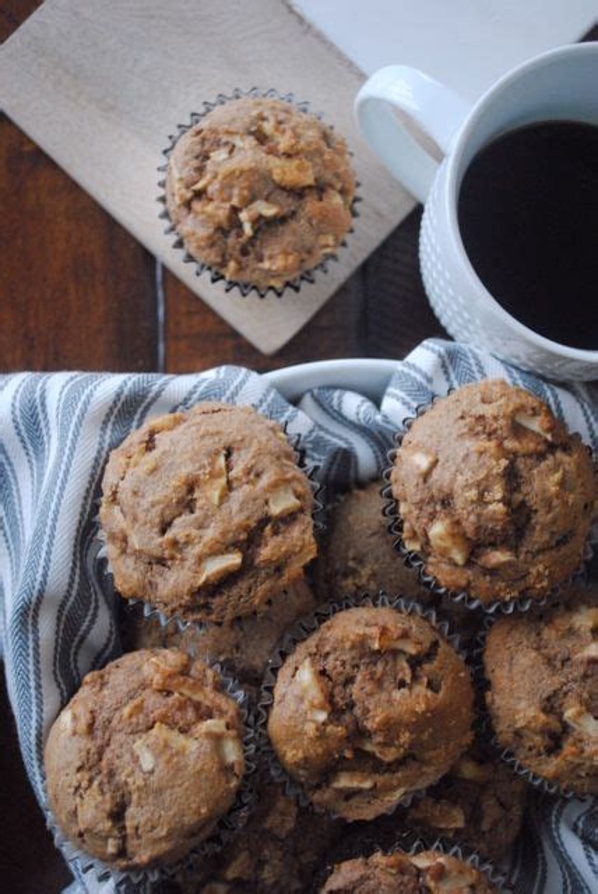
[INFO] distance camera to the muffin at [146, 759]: 48 cm.
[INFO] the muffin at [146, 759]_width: 7 cm.
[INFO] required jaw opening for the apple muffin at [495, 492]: 7 cm.
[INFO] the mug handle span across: 3 cm.
